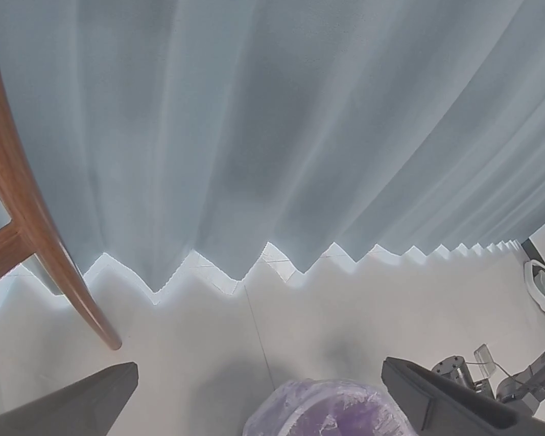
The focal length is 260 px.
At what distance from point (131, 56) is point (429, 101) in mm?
403

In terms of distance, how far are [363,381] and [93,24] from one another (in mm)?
827

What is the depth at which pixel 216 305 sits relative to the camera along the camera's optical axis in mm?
586

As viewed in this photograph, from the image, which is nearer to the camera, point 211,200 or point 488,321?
point 211,200

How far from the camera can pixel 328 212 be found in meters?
0.563

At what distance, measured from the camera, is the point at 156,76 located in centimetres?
22.2

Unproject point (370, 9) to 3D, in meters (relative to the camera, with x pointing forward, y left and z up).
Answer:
(0.219, -0.100, 0.210)

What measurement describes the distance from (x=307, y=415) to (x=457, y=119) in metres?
0.603

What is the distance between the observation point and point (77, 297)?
0.241m

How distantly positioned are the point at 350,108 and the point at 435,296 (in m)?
0.802

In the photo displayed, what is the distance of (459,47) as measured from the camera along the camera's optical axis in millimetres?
295

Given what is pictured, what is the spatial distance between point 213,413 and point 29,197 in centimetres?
49.1

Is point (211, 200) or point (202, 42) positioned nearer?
point (202, 42)

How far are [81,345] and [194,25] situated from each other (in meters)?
0.570

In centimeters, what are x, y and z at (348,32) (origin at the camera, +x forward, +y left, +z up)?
(24.1, -8.1, 19.3)

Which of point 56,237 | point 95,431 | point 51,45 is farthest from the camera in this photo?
point 51,45

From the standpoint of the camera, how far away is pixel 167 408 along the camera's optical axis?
401 mm

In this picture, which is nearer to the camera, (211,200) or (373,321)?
(211,200)

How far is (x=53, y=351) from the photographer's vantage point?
0.379 metres

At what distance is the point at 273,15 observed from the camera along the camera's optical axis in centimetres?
26.8

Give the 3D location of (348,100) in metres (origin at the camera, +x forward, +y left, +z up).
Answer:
(0.427, -0.131, 0.201)

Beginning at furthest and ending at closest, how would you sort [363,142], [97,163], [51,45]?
[363,142]
[97,163]
[51,45]

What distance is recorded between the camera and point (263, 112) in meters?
0.343
